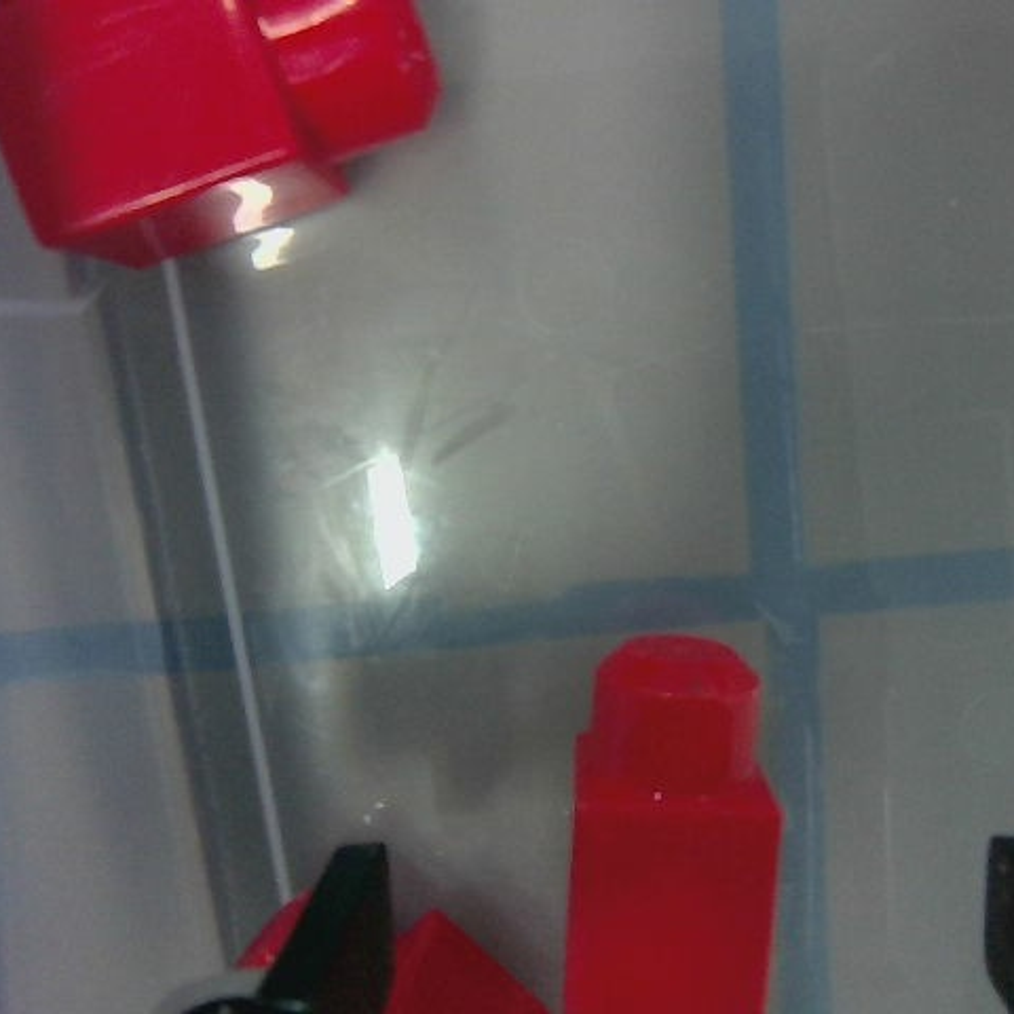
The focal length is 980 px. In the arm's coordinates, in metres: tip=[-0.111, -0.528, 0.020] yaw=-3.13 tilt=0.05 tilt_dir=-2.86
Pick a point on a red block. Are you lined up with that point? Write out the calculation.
Red block: at (677, 824)
Spot straight below the gripper: (681, 862)
Offset right in the picture: about -0.002 m
Offset up in the picture: about 0.012 m
Picture right, in the arm's axes = (cos(yaw), sin(yaw)) = (cos(-3.13), sin(-3.13)) = (-1.000, -0.012)
Picture up, in the arm's axes = (-sin(yaw), cos(yaw)) = (0.012, -1.000)
Move = offset right * picture right + offset up * picture up = -0.002 * (-1.000, -0.012) + 0.012 * (0.012, -1.000) = (0.002, -0.012) m
Target = tip + move = (-0.111, -0.528) + (0.002, -0.012) = (-0.109, -0.540) m
Length of the move = sqrt(0.002^2 + (-0.012)^2) = 0.012 m
Lined up (within 0.02 m)? 0.012 < 0.02, so yes
